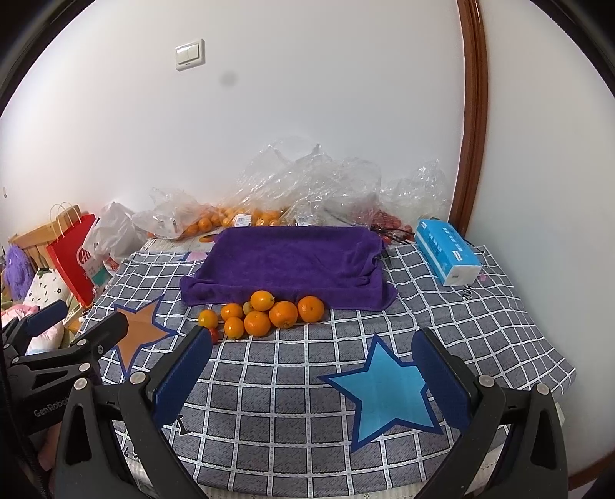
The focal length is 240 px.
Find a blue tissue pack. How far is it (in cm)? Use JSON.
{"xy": [445, 250], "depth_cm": 40.0}
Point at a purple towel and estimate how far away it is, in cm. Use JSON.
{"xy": [334, 264], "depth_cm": 46.6}
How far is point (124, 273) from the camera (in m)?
0.45
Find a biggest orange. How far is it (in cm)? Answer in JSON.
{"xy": [283, 316], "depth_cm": 33.7}
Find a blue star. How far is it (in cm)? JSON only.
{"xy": [387, 390], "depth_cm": 26.0}
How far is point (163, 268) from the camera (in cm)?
47.4
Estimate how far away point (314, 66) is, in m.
0.45
